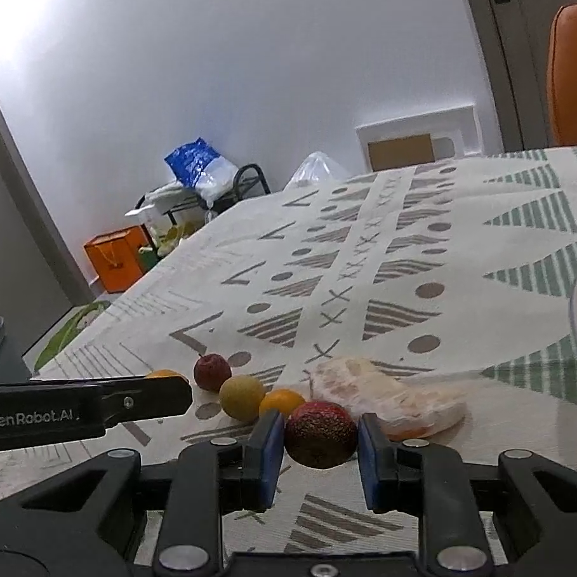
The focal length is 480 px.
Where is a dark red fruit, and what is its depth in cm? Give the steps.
Location: (320, 433)
Opposite edges: (321, 400), (321, 469)
Size in pixels = 469 - 400 = 69 px
True size ≈ 2.0 cm
Distance = focal length · true size / size in pixels = 480 · 2.0 / 69 = 13.9 cm
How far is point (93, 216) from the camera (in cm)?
252.3
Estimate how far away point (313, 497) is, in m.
0.204
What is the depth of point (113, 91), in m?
1.984
